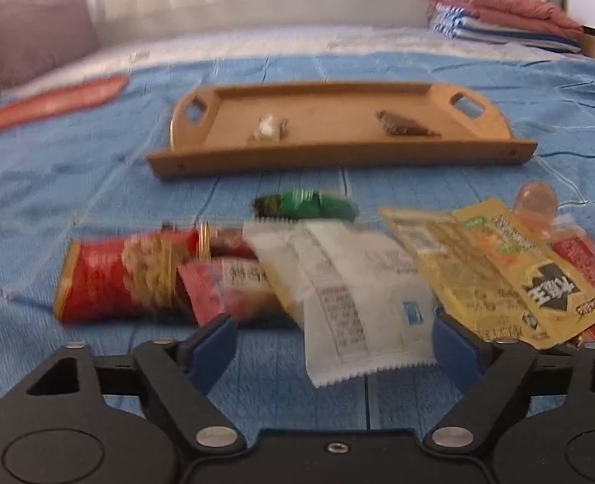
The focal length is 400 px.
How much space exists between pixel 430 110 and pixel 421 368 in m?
0.411

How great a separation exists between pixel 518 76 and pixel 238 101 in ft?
1.795

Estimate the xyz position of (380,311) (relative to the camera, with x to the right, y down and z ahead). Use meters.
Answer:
(0.036, 0.030, 0.170)

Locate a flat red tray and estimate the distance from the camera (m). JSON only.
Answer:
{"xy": [49, 109], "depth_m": 0.640}

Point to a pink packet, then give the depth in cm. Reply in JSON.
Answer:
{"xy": [227, 287], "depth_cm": 19.3}

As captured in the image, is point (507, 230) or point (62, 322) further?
point (507, 230)

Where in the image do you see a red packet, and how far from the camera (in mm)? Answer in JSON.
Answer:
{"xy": [124, 282], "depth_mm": 195}

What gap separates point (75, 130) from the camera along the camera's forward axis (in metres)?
0.511

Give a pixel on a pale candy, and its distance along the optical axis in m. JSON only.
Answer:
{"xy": [270, 128], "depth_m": 0.390}

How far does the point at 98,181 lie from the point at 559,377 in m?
0.385

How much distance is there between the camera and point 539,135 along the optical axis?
425 millimetres

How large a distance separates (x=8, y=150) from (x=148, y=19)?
4.529ft

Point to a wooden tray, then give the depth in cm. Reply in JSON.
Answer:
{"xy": [340, 161], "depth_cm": 35.3}

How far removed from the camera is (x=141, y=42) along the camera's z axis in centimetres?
146.8

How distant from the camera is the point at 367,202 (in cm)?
30.5

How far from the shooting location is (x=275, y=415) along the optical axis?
159 mm

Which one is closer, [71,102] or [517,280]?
[517,280]

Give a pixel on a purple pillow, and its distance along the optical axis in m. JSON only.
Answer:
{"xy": [35, 28], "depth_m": 1.099}

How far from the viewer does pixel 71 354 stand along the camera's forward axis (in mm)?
87

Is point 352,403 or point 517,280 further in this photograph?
point 517,280

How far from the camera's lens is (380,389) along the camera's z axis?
0.167 metres

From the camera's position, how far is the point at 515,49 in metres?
1.107

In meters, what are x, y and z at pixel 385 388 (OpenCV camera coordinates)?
(0.037, 0.065, 0.167)
